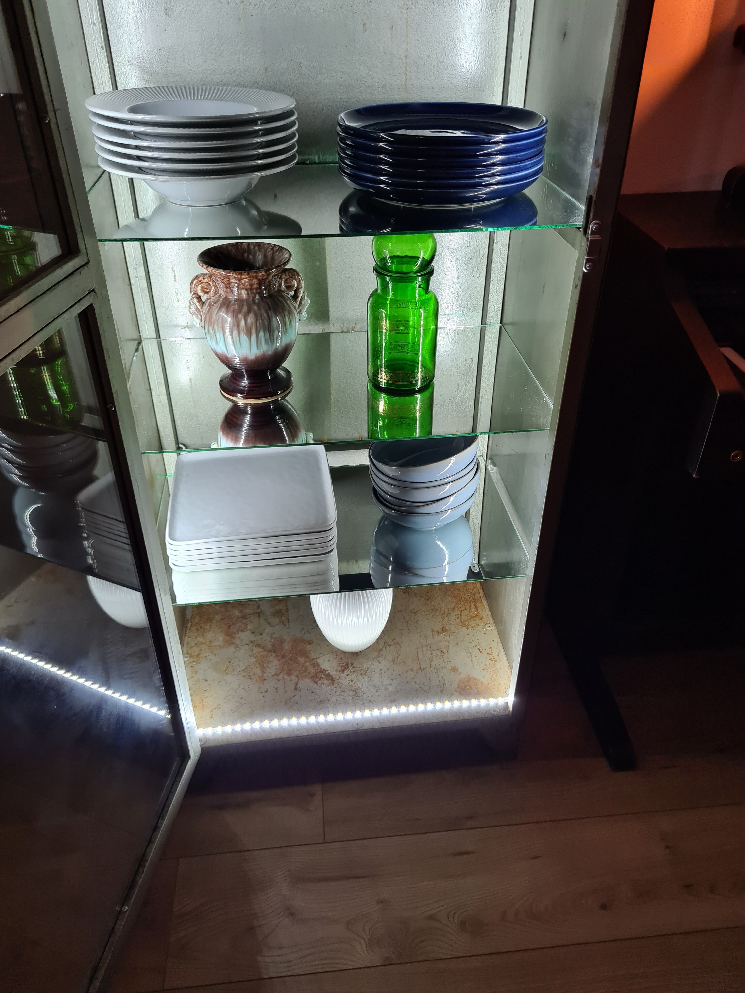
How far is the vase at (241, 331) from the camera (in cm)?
109.7
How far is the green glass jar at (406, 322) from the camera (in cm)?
110.8
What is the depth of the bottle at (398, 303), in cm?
110.8
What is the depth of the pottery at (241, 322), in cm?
109.7
